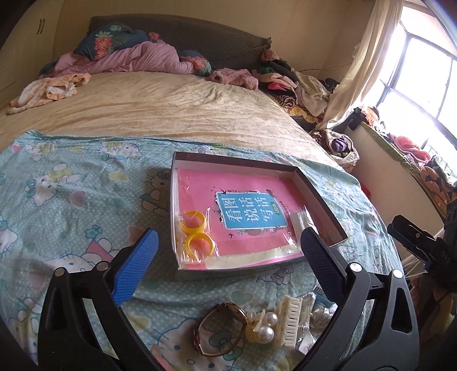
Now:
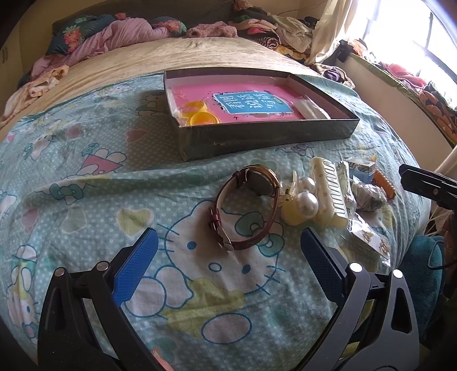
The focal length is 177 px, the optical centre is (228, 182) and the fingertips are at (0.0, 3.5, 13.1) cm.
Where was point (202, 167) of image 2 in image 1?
[192, 298]
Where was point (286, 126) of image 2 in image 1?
[271, 265]
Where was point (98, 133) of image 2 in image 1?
[102, 214]
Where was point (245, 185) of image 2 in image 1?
[223, 310]
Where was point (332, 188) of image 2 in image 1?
[290, 324]
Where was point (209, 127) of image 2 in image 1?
[202, 271]
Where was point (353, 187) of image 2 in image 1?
[313, 314]
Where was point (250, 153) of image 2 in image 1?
[233, 285]
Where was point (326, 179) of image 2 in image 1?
[288, 317]
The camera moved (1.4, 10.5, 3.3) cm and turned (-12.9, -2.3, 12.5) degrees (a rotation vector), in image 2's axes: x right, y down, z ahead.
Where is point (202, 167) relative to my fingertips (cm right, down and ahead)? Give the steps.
Same point in image 1: (192, 298)
Lens distortion: too large to triangulate
Estimated depth ≈ 15.4 cm
Right of the camera = (x - centre x) × depth / focal length = (202 - 228) × 15.4 / 177 = -2.3 cm
Down from the camera = (y - centre y) × depth / focal length = (167 - 182) × 15.4 / 177 = -1.3 cm
Offset = (right, down, depth) - fingertips = (-2.3, -1.3, 15.4) - (0.0, 3.5, 13.1) = (-2.3, -4.8, 2.3) cm
Between the fingers? no
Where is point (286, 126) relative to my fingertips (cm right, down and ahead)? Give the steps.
Same point in image 1: (271, 265)
Lens distortion: too large to triangulate
Estimated depth ≈ 18.0 cm
Right of the camera ≈ 6.4 cm
Down from the camera ≈ -6.1 cm
Offset = (right, down, depth) - fingertips = (6.4, -6.1, 18.0) - (0.0, 3.5, 13.1) = (6.4, -9.6, 4.9) cm
Between the fingers? no
